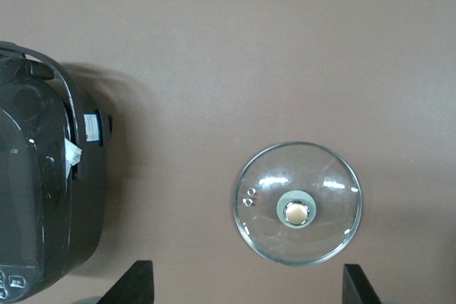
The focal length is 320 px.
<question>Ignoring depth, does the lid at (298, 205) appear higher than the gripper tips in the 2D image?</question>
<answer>Yes.</answer>
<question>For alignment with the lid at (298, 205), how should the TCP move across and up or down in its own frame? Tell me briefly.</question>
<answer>You'd move 60mm to the right and 51mm down.</answer>
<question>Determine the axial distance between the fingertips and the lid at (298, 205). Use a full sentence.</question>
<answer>The approach-axis offset between the TCP and the lid at (298, 205) is 388mm.</answer>
